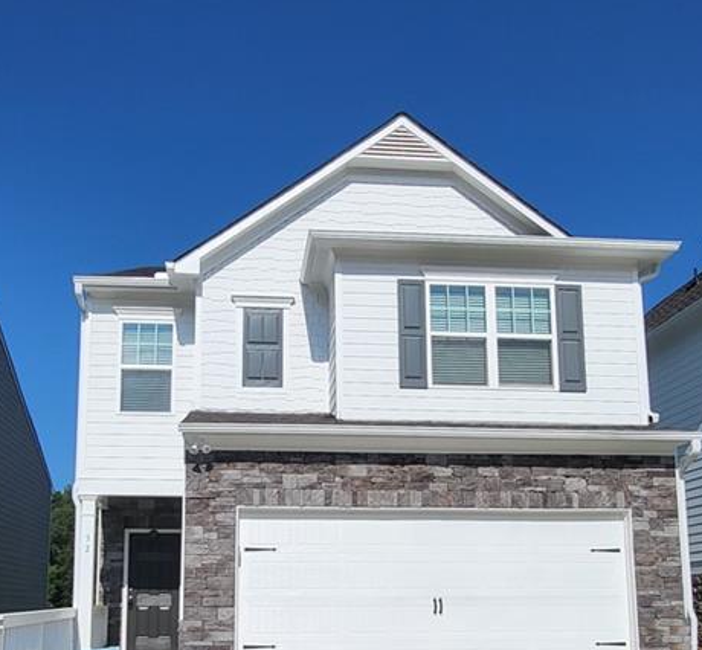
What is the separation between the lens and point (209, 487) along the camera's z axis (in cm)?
1132

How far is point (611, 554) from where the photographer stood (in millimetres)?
11754

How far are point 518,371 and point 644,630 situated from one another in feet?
11.6

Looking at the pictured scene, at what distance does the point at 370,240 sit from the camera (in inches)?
497

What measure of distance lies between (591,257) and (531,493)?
11.1 ft

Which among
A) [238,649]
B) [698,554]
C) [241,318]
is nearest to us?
[238,649]

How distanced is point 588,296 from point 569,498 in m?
2.87

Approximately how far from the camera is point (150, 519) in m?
15.6

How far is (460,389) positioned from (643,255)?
3.11 m

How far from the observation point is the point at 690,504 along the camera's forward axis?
60.4 ft

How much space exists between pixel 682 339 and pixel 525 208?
20.6 feet

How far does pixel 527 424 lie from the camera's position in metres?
12.4

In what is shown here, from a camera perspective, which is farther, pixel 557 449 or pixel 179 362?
pixel 179 362

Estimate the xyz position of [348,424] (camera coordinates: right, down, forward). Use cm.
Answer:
(-2, 122, 1195)

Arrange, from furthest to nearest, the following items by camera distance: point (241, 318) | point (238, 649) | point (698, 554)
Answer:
point (698, 554) > point (241, 318) > point (238, 649)

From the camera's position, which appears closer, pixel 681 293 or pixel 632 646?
pixel 632 646

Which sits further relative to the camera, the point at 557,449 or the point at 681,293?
the point at 681,293

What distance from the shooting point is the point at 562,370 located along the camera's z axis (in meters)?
12.7

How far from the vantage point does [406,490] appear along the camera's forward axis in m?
11.6

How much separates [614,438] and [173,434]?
21.0 feet

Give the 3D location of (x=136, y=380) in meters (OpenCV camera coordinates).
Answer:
(-3.16, 0.83, 14.65)

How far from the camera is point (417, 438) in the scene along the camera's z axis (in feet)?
38.1

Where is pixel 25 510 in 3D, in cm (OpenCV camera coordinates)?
(-774, 441, 2347)
